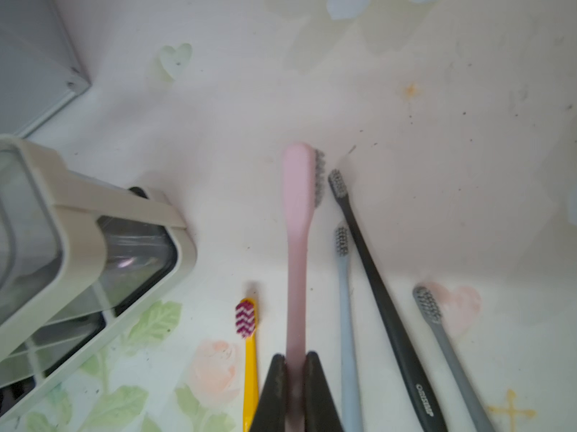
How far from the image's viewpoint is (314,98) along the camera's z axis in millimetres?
202

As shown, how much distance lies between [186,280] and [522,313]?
24.2 centimetres

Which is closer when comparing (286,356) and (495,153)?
(286,356)

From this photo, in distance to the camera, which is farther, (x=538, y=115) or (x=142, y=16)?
(x=142, y=16)

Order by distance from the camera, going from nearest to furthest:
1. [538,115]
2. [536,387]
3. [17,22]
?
[536,387], [538,115], [17,22]

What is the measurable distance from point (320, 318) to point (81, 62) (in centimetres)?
33.1

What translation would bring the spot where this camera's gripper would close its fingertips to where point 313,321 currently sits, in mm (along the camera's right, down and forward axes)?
(17, 19, 83)

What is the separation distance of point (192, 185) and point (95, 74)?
0.16 metres

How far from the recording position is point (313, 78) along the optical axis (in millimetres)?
205

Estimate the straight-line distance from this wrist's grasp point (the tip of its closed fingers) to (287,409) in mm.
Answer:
18

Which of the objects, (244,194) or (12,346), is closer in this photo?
(12,346)

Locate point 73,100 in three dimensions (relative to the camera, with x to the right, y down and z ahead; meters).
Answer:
(-0.217, -0.108, 0.252)

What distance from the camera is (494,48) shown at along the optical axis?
0.589 feet

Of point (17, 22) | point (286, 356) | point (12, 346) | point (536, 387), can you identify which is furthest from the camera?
point (17, 22)

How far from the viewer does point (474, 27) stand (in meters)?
0.18

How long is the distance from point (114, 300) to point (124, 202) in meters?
0.07

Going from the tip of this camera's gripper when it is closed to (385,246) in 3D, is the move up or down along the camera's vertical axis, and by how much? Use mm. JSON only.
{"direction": "up", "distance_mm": 33}

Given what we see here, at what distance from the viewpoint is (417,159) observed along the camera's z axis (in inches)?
7.03

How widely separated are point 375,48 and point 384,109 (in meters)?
0.05

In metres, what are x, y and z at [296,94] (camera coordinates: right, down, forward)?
(0.007, -0.094, 0.206)

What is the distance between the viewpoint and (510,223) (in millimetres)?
161

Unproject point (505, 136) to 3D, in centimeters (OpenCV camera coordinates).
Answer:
(15.2, -5.2, 16.9)

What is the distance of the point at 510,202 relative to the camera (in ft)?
0.53

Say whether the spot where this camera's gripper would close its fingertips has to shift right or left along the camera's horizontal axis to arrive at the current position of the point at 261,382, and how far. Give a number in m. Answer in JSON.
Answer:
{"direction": "left", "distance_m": 0.022}

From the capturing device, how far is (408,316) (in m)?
0.16

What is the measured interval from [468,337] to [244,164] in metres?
0.20

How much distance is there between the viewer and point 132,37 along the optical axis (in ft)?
0.82
